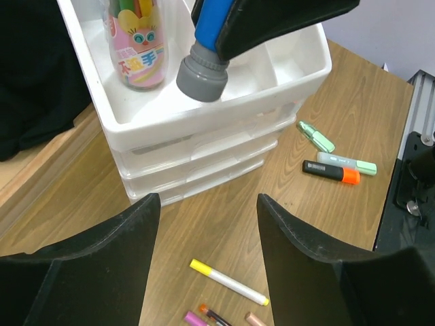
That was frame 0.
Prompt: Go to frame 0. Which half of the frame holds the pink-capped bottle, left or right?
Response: left

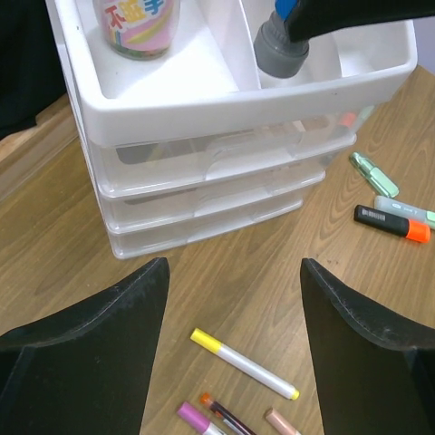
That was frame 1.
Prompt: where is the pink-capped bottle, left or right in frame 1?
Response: left

